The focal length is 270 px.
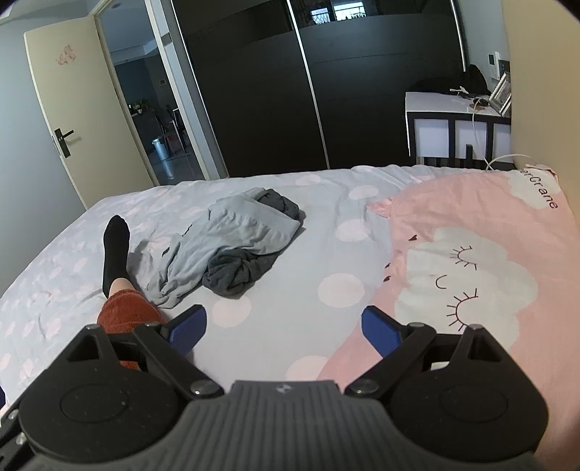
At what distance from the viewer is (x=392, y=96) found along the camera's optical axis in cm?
127.2

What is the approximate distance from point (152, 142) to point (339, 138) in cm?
355.8

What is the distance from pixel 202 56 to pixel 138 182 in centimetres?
133.7

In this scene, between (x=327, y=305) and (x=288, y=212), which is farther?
(x=288, y=212)

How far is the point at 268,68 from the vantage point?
1.44 m

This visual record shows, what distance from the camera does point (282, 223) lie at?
53.8 cm

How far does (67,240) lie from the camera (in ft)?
3.12

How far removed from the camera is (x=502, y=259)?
0.27m

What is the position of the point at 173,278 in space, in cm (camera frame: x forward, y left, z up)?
(48.2, 21.3, -6.8)

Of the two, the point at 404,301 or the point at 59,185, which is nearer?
the point at 404,301

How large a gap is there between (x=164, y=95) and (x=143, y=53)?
3.649ft

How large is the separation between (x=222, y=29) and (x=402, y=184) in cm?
162.9

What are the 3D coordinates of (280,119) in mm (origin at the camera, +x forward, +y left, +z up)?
(1646, 32, 806)

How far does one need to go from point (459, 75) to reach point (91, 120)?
8.802ft

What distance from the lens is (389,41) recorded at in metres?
1.06

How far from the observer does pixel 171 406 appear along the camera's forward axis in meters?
0.05

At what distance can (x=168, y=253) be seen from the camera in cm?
53.4

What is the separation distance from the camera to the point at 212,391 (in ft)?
0.18

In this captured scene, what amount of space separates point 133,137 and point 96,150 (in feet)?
1.50

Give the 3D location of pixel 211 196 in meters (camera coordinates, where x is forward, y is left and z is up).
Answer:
(0.830, 0.232, 0.148)

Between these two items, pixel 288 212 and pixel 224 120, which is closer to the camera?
pixel 288 212

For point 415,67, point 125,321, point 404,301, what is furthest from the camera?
point 415,67

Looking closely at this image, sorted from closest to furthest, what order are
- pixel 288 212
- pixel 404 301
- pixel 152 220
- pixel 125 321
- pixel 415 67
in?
pixel 404 301 < pixel 125 321 < pixel 288 212 < pixel 152 220 < pixel 415 67
